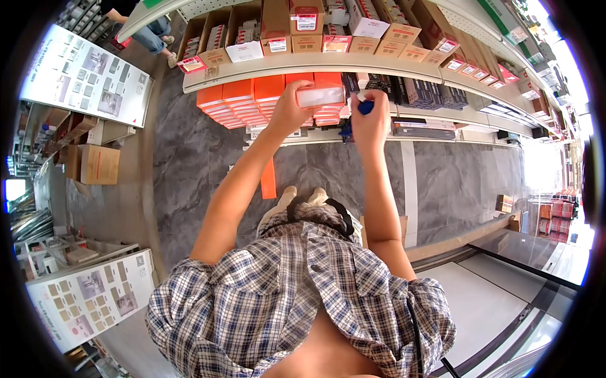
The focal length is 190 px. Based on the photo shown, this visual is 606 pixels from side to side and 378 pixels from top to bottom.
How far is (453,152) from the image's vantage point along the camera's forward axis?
150.7 centimetres

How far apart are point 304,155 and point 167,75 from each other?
1.93 meters

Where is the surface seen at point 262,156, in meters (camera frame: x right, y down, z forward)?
(-0.083, -0.053, 0.390)

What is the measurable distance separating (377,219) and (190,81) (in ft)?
2.18

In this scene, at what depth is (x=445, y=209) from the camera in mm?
1523

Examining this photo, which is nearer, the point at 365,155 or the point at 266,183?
the point at 365,155

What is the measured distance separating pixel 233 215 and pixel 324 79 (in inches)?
22.99

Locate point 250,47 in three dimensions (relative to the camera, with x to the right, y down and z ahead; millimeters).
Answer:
(-143, -370, 421)

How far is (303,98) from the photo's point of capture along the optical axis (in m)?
0.37

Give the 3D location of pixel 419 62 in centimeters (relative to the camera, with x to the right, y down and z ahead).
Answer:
(40.3, -41.5, 48.2)

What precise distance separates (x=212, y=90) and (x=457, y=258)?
7.533 ft

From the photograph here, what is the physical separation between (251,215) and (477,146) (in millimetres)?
2472

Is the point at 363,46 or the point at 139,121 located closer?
the point at 363,46

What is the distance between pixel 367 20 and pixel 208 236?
589 millimetres

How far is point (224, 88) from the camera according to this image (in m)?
0.56

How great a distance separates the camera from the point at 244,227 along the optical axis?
1440 mm

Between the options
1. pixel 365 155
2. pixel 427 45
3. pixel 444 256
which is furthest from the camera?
pixel 444 256

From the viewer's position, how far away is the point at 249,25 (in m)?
0.44

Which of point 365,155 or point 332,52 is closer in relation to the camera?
point 365,155

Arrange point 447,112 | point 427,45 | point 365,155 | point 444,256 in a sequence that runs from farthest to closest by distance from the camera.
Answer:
point 444,256 > point 447,112 > point 427,45 > point 365,155

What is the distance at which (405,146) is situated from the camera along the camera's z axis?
1.49 meters

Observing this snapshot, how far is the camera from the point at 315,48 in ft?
1.50

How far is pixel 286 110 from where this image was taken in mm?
361
